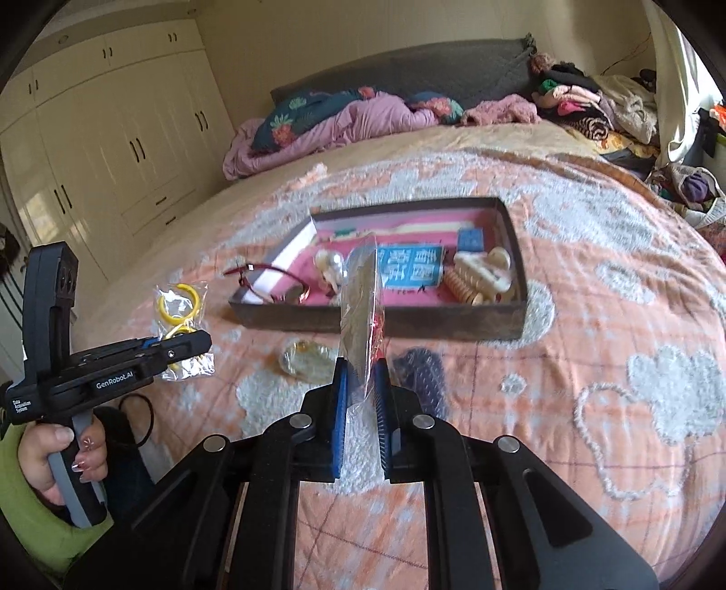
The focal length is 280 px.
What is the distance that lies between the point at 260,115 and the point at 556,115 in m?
2.545

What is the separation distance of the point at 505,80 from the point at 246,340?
2087 mm

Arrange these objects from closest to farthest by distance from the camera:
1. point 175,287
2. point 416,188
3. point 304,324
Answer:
point 175,287 < point 304,324 < point 416,188

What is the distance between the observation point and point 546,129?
82.5cm

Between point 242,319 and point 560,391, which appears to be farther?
point 242,319

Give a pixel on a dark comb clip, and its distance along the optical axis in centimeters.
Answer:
[422, 368], 18.9 centimeters

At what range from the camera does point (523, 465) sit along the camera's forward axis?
0.164 feet

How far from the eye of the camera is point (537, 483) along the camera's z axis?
4.5cm

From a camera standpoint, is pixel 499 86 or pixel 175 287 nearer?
pixel 175 287

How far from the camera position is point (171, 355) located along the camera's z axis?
0.159 m

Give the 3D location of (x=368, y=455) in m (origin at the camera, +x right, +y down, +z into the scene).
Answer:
(0.006, 0.109, 0.172)

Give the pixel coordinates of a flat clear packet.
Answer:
[363,300]

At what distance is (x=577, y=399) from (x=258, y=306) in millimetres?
297

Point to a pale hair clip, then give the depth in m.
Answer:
(309, 359), 0.227 m

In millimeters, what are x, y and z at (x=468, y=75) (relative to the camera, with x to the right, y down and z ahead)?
(729, -1510, 1330)

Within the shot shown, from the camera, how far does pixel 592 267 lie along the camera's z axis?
22.4 cm

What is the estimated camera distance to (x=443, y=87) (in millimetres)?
1443

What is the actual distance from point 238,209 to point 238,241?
1.192 ft

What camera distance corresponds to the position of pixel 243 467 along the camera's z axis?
0.058 m

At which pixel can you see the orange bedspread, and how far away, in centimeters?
(590,318), 18.1 centimeters

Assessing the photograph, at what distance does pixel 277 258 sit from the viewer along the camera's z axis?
37.6 centimetres
